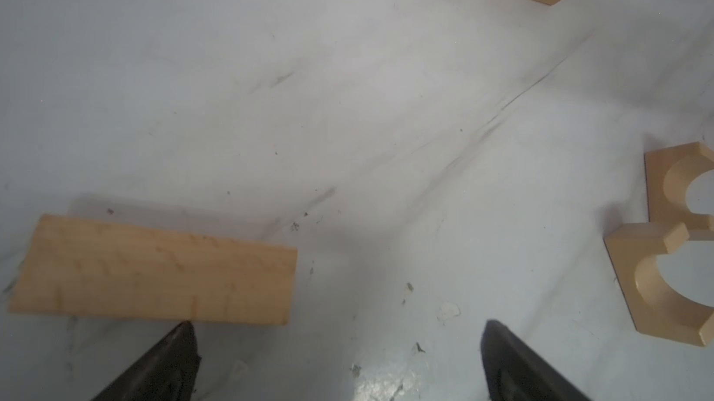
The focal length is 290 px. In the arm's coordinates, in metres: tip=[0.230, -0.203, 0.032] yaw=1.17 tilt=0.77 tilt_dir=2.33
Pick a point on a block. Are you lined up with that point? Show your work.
Block: pixel (96, 268)
Going straight down, the gripper lands at: (314, 323)
Error right in the image ≈ -0.070 m
Error up in the image ≈ 0.022 m
Image right, in the arm's axes = (cos(yaw), sin(yaw)) = (cos(1.17), sin(1.17)) = (0.390, 0.921)
Image up, in the arm's axes = (-sin(yaw), cos(yaw)) = (-0.921, 0.390)
Move = error right × image right + error up × image up = -0.070 × (0.390, 0.921) + 0.022 × (-0.921, 0.390) = (-0.048, -0.056) m
Goal = tip + move = (0.230, -0.203) + (-0.048, -0.056) = (0.182, -0.259) m
Distance to move = √((-0.048)² + (-0.056)²) = 0.074 m
Lined up (within 0.02 m)? 0.074 ≥ 0.02, so no
